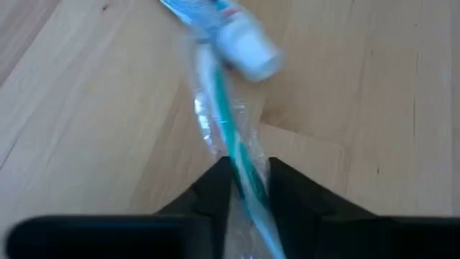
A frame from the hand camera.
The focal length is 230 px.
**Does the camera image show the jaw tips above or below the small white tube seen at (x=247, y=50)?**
The jaw tips appear below the small white tube seen at (x=247, y=50) in the camera image.

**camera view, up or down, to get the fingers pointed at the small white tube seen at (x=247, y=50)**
That's a move up.

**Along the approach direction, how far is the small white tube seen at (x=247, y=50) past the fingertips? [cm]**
2.8 cm or so.

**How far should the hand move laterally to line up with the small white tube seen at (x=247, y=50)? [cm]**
It's 0.1 cm left.

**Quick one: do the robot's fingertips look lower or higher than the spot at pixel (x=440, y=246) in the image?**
In the image, the robot's fingertips appear higher than the spot at pixel (x=440, y=246).

